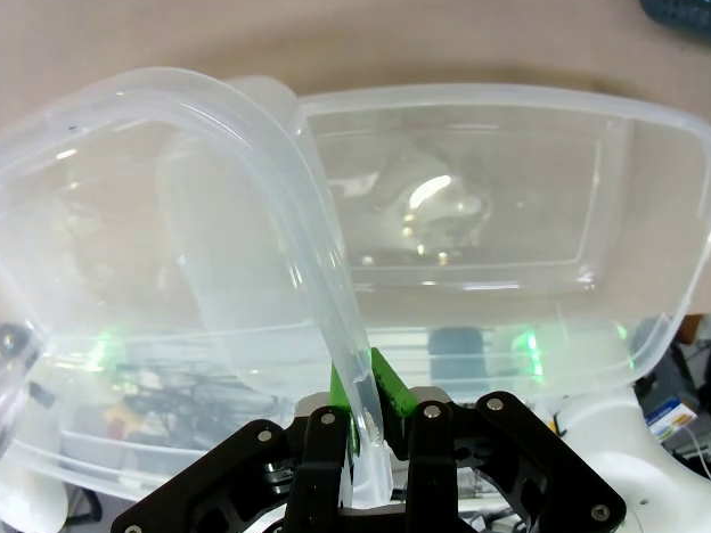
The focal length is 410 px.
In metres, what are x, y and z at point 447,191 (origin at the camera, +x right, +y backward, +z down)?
(0.068, -0.299, -0.055)

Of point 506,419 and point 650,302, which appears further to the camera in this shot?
point 650,302

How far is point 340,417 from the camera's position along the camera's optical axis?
0.346ft

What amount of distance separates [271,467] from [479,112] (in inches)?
9.90

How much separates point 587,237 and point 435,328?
0.160 meters

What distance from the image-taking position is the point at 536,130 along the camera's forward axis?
0.264 meters

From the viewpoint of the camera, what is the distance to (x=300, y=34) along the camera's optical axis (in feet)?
0.793

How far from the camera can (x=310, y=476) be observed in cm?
8.6

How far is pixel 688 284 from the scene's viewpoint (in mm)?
319

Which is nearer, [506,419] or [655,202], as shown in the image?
[506,419]

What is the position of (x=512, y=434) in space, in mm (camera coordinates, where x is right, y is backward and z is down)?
(40, -94, 42)

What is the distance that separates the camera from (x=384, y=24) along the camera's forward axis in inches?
9.21

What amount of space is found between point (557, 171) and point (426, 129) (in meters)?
0.104

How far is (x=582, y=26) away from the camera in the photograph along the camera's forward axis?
0.215 meters

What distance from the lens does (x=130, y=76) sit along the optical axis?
0.253 metres

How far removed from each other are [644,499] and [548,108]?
0.385 m

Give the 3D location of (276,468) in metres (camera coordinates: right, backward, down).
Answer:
(-0.020, -0.097, 0.052)

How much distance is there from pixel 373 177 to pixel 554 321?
0.218 metres

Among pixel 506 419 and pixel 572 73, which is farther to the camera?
pixel 572 73

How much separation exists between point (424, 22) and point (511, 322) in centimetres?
26.7

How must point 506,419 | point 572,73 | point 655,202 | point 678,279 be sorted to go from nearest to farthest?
point 506,419 < point 572,73 < point 655,202 < point 678,279

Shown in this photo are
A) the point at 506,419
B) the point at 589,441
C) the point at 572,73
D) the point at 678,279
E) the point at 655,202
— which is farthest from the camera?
the point at 589,441

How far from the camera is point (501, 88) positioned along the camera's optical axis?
0.821 ft
